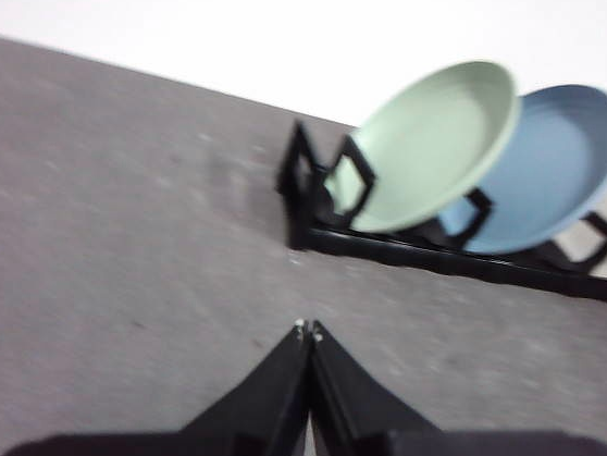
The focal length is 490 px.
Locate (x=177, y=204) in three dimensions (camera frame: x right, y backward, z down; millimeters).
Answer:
(-109, -429, -21)

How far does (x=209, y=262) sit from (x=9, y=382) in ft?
0.517

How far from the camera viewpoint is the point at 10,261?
309 mm

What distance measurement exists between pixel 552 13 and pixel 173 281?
0.744 metres

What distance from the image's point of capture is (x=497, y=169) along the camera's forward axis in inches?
20.98

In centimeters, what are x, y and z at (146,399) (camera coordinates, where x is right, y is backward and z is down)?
(-8.1, -25.5, 8.9)

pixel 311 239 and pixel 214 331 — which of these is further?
pixel 311 239

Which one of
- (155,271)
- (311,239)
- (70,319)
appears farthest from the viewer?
(311,239)

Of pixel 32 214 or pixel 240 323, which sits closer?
pixel 240 323

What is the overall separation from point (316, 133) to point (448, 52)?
0.260m

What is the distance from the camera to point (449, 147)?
17.54 inches

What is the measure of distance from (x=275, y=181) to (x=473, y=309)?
0.240 metres

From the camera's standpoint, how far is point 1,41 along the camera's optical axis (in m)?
0.638

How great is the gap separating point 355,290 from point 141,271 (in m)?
0.166

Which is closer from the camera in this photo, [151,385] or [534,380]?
[151,385]

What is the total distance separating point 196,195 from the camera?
453 mm

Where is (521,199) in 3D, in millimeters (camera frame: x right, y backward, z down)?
(215, -487, -28)

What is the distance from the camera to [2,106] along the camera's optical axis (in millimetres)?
485

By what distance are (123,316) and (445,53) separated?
26.55 inches

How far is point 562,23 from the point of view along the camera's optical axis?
78.6cm

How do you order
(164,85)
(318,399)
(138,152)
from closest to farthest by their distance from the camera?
1. (318,399)
2. (138,152)
3. (164,85)

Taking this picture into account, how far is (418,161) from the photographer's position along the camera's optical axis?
468mm

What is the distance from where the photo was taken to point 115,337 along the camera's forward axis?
283 millimetres
